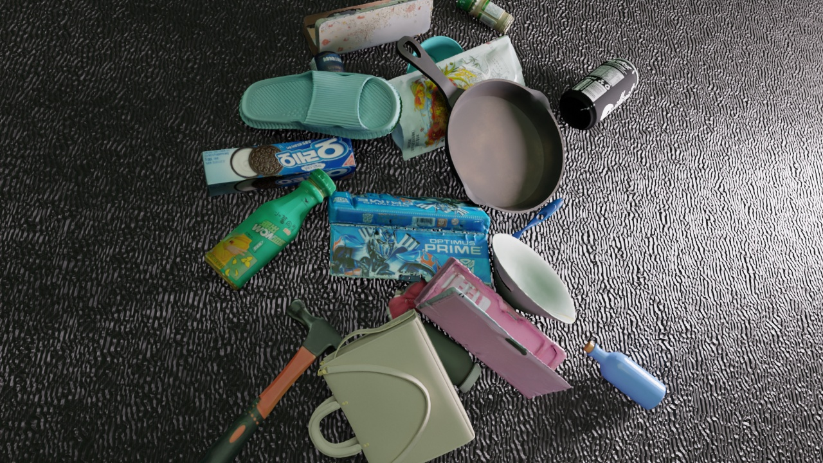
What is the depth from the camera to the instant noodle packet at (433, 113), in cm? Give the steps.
Edge pixels: (391, 133), (524, 80)
Physical size across the line of sight ~ 24.4 cm
Size in the image = sqrt((524 - 391)**2 + (133 - 80)**2) = 143 px
Focal length ~ 590 px
Depth = focal length * physical size / size in the image = 590 * 24.4 / 143 = 100.7 cm
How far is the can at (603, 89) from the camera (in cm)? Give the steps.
Edge pixels: (564, 120), (635, 67)
Physical size across the line of sight ~ 16.4 cm
Size in the image = sqrt((635 - 564)**2 + (120 - 67)**2) = 89 px
Depth = focal length * physical size / size in the image = 590 * 16.4 / 89 = 108.7 cm
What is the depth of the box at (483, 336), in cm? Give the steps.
Edge pixels: (432, 278), (566, 390)
Physical size across the line of sight ~ 24.2 cm
Size in the image = sqrt((566 - 432)**2 + (390 - 278)**2) = 175 px
Depth = focal length * physical size / size in the image = 590 * 24.2 / 175 = 81.6 cm
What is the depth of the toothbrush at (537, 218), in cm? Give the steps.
Edge pixels: (514, 237), (563, 199)
Physical size across the line of sight ~ 10.5 cm
Size in the image = sqrt((563 - 514)**2 + (237 - 199)**2) = 62 px
Depth = focal length * physical size / size in the image = 590 * 10.5 / 62 = 99.9 cm
